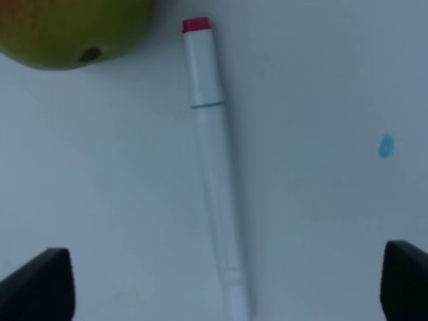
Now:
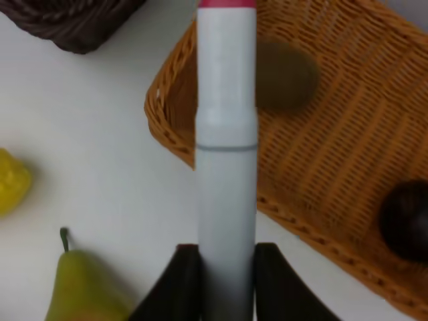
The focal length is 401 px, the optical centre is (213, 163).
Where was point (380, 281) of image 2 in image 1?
out of view
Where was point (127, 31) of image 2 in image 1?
out of view
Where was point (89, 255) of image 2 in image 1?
out of view
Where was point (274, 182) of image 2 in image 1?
out of view
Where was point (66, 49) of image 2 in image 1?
out of view
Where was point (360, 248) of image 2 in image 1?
out of view
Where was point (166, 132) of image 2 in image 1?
out of view
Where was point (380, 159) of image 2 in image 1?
out of view
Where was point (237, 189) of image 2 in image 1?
moved
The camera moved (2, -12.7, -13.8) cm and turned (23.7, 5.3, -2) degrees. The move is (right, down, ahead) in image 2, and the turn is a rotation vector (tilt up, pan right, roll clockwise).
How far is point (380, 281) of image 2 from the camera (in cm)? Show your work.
Same point in image 1: out of view, so can't triangulate
Estimated depth ≈ 29.4 cm
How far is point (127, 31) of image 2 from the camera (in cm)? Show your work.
Same point in image 1: out of view, so can't triangulate
Estimated depth ≈ 37.4 cm
